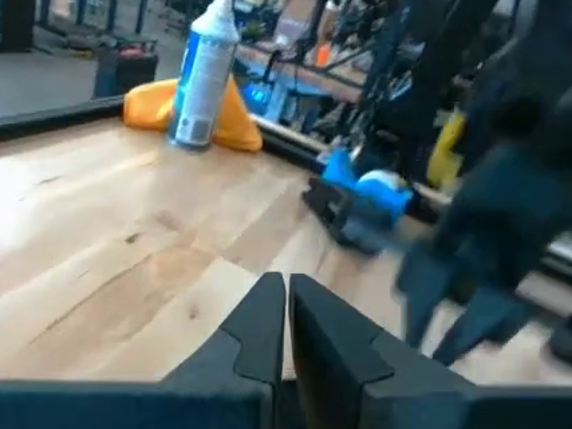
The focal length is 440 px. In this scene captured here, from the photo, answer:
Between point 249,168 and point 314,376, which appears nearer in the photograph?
point 314,376

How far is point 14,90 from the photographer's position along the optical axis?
268.8 cm

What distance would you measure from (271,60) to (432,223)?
180.0 centimetres

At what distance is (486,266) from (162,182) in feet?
1.17

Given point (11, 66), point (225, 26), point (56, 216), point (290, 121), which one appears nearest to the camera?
point (56, 216)

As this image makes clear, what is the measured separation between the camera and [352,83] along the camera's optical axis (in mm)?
2184

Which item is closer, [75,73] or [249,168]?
[249,168]

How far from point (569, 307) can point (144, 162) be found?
576 millimetres

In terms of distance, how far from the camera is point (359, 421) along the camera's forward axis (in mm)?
59

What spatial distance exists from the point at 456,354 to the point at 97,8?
5105mm

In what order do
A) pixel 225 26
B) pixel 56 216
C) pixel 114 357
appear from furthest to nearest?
pixel 225 26 > pixel 56 216 > pixel 114 357

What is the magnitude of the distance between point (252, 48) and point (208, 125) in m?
1.82

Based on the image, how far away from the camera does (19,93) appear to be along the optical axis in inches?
106.38

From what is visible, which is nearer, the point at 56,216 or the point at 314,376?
the point at 314,376

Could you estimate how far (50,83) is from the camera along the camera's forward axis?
3.06 metres

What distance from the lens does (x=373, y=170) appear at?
24.20 inches

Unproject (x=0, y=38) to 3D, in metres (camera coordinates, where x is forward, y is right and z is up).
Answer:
(3.228, -2.268, 1.405)

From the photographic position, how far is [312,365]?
81mm

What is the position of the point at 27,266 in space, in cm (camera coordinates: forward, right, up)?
(30.5, -19.3, -3.9)

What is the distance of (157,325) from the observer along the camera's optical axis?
0.30m

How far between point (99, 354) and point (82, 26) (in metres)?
5.00

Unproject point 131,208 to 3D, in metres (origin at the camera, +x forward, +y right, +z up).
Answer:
(0.427, -0.156, 0.006)

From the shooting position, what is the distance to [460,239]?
10.88 inches
